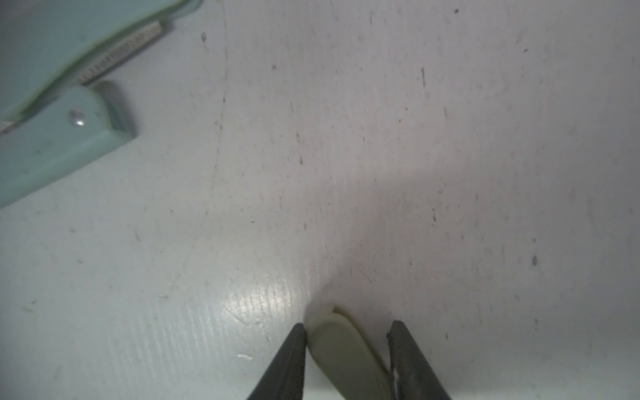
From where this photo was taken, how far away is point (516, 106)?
8 cm
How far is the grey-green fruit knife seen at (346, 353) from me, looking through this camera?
8 cm
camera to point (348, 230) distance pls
9 cm
